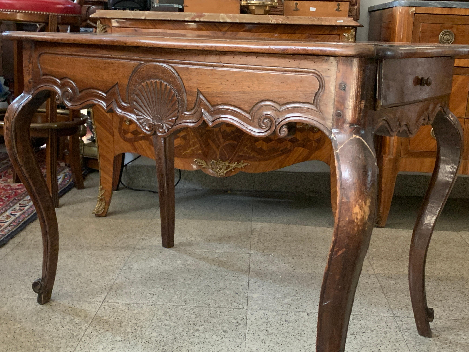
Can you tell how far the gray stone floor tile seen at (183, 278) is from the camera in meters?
Somewhere near 2.2 m.

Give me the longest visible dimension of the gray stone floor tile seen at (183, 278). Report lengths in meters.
I'd say 0.4 m.

